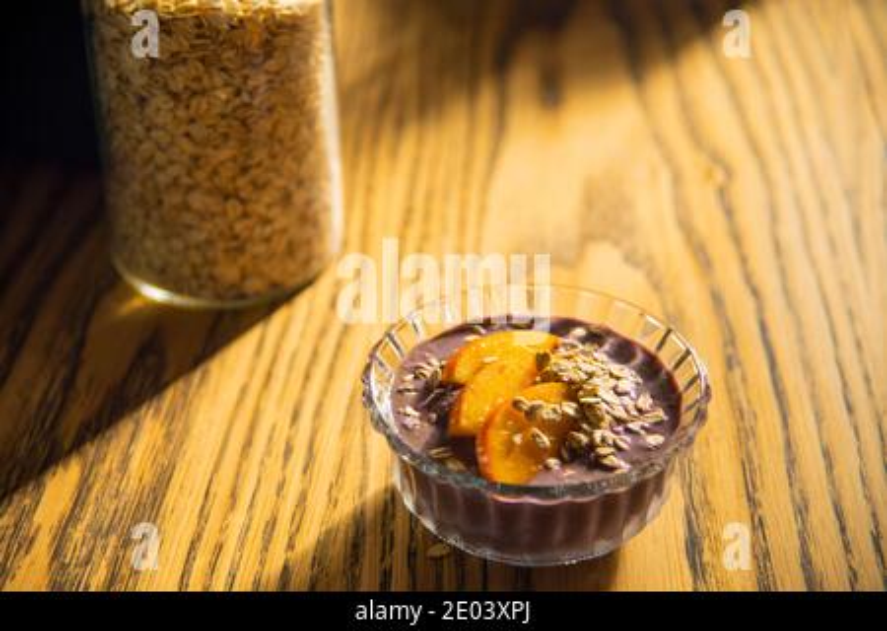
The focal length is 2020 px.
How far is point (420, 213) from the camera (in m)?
0.905
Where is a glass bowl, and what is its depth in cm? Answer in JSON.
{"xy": [537, 507], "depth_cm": 68.0}
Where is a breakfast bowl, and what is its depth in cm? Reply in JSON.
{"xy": [529, 440], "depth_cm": 68.8}
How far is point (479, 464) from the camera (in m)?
0.687
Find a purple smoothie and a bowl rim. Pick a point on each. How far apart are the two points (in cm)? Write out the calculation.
Purple smoothie: pixel (446, 397), depth ≈ 72.2 cm
Bowl rim: pixel (543, 490), depth ≈ 67.2 cm
Gap in the image plane ≈ 4.3 cm
Depth gap = 72.2 − 67.2 = 5.0 cm
Total distance = √(gap in the image plane² + depth gap²) = √(4.3² + 5.0²) = 6.6 cm
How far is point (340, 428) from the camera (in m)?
0.776
